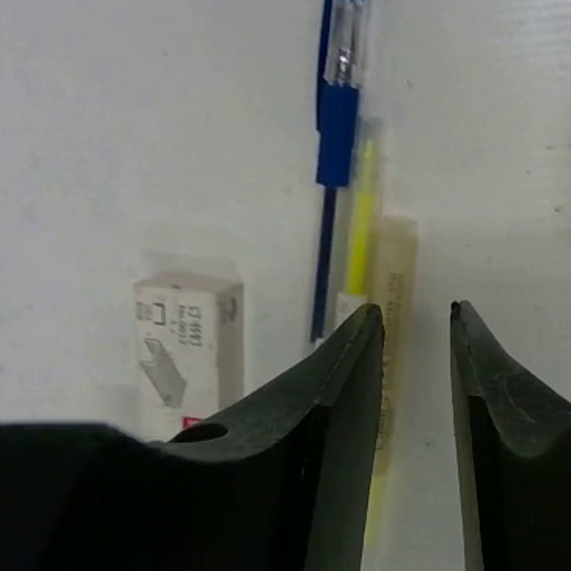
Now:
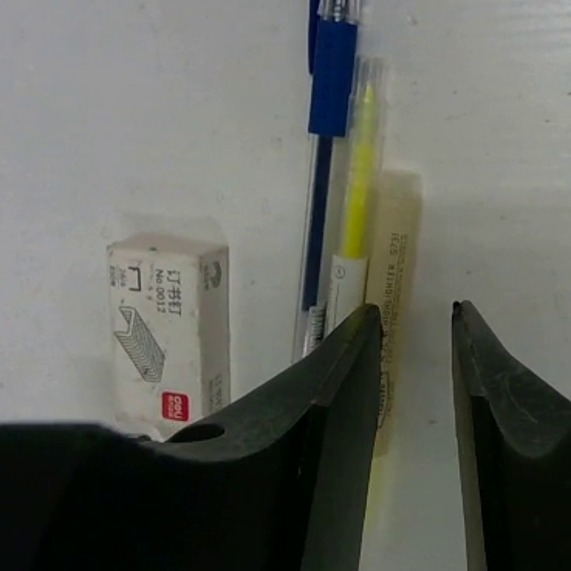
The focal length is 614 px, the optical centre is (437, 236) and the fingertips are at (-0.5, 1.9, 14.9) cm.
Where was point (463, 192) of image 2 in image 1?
[454, 235]
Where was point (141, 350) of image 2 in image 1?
[164, 379]
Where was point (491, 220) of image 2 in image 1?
[479, 259]
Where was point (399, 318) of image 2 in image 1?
[398, 349]
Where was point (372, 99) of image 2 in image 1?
[372, 153]
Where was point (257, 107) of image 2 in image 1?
[270, 159]
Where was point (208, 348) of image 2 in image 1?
[224, 378]
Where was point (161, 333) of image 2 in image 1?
[183, 363]
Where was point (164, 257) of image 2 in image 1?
[186, 294]
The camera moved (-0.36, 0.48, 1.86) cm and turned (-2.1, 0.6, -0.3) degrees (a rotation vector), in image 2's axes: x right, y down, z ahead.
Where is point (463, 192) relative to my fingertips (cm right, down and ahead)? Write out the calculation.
Match in image 1: (454, 235)
Lens distortion: small
Corrected for the turn = (454, 235) rotated by (2.1, -0.6, 0.3) degrees = (448, 213)
Disparity in y = 213 - 192 = 21 px
Pixels from centre = 213 - 236 = -23 px
Depth = (focal length * move down - pixels from centre * move ahead) / disparity = (614 * 0.48 - (-23) * 1.86) / 21 = (294.72 - (-42.78)) / 21 = 337.5 / 21 = 16.1 cm
Right of the camera = (x - centre x) * depth / focal length = (463 - 437) * 16.1 / 614 = 0.7 cm
Down from the camera = (y - centre y) * depth / focal length = (192 - 236) * 16.1 / 614 = -1.2 cm
Offset = (right, down, depth) - fingertips = (0.7, -1.2, 16.1) - (-0.5, 1.9, 14.9) = (1.2, -3.1, 1.2) cm
Between the fingers? no
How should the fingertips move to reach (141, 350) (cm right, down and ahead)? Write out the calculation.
Match in image 1: (164, 379)
Lens distortion: small
Corrected for the turn = (164, 379) rotated by (2.1, -0.6, 0.3) degrees = (158, 355)
Disparity in x = 158 - 141 = 17 px
Pixels from centre = 158 - 437 = -279 px
Depth = (focal length * move right - pixels from centre * move ahead) / disparity = (614 * (-0.36) - (-279) * 1.86) / 17 = (-221.04 - (-518.94)) / 17 = 297.9 / 17 = 17.5 cm
Right of the camera = (x - centre x) * depth / focal length = (141 - 437) * 17.5 / 614 = -8.4 cm
Down from the camera = (y - centre y) * depth / focal length = (350 - 236) * 17.5 / 614 = 3.2 cm
Offset = (right, down, depth) - fingertips = (-8.4, 3.2, 17.5) - (-0.5, 1.9, 14.9) = (-7.9, 1.3, 2.6) cm
Between the fingers? no
